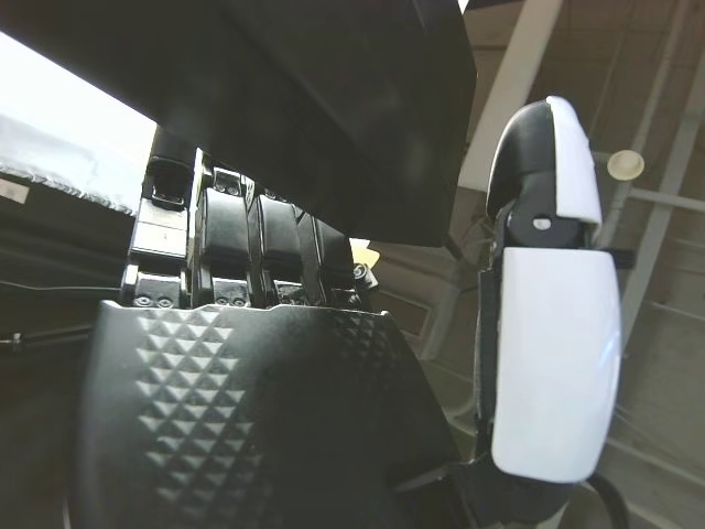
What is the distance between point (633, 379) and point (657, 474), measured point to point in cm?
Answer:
55cm
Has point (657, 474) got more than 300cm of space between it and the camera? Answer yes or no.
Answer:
No
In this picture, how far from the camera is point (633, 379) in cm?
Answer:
214cm
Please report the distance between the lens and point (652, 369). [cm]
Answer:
210cm
